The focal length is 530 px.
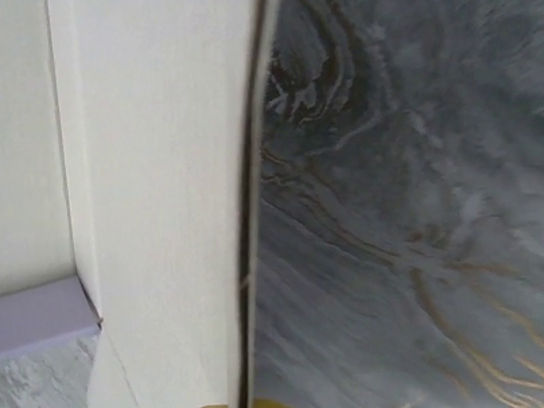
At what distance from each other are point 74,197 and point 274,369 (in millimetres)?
117

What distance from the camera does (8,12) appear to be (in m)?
0.199

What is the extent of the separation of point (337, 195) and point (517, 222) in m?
0.058

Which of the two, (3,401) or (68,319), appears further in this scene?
(3,401)

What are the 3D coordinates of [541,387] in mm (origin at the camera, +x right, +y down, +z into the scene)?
(80, 55, 160)

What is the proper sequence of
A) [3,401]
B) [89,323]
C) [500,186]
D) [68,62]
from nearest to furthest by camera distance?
[500,186]
[68,62]
[89,323]
[3,401]

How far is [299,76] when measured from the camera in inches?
7.71

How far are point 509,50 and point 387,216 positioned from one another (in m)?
0.061

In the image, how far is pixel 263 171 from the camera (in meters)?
0.204

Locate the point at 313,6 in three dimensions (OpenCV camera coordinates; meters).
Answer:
(0.014, -0.070, 0.192)

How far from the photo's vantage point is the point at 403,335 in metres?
0.181

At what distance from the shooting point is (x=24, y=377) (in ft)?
0.975

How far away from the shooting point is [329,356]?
0.640 ft

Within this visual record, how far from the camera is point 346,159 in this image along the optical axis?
188 millimetres

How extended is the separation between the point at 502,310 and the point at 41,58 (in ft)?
0.636

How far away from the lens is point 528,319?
0.161 m

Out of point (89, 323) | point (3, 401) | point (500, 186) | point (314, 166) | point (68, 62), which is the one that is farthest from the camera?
point (3, 401)

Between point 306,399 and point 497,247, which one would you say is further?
point 306,399

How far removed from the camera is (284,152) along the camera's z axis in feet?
0.658

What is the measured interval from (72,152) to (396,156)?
5.42 inches

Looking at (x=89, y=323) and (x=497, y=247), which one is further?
(x=89, y=323)

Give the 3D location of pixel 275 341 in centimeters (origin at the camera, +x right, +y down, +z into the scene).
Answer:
(0.1, 5.5, 20.7)

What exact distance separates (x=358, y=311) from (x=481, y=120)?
0.246 ft
